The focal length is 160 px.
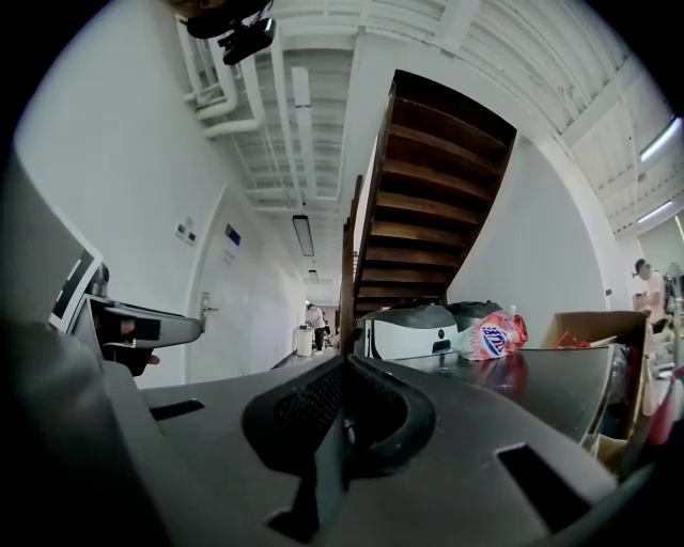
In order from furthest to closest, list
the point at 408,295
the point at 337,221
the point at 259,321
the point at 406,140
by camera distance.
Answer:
the point at 337,221 → the point at 259,321 → the point at 408,295 → the point at 406,140

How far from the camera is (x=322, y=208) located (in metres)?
2.473

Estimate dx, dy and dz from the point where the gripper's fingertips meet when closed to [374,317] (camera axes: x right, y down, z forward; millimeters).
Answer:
(209, 237, 921)

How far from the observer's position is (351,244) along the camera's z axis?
2.266m

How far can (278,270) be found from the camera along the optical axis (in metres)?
3.241

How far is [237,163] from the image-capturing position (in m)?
1.425

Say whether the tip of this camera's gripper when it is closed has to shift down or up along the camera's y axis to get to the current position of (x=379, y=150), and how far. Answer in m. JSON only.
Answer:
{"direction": "up", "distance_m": 1.049}

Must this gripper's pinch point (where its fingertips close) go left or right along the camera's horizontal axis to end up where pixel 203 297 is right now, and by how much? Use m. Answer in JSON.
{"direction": "left", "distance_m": 1.222}

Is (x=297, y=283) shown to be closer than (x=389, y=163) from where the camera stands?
No

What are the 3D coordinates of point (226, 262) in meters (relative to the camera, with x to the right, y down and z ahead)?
(-1.237, -0.118, 1.493)

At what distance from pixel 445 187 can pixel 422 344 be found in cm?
137.9

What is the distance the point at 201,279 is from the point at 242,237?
0.805 metres

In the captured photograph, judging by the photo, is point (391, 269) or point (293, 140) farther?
point (391, 269)

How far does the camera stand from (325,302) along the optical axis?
217.56 inches

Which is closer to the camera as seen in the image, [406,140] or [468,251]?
[406,140]

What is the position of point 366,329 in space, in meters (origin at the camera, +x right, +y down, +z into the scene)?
(0.155, 0.387, 1.080)

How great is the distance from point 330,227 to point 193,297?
2401 mm

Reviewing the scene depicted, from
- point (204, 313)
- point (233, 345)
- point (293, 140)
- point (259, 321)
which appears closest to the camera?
point (204, 313)

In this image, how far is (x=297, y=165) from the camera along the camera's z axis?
1655mm

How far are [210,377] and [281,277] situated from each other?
2511 mm

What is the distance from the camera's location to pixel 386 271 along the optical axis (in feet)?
6.313

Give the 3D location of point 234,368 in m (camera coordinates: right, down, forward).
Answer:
(-1.304, 1.134, 1.569)

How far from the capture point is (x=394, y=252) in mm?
1739

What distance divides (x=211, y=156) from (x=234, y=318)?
170.2 centimetres

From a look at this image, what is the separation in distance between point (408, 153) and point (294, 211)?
1521mm

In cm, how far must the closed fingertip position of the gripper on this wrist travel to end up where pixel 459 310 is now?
150.3

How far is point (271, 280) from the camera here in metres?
2.910
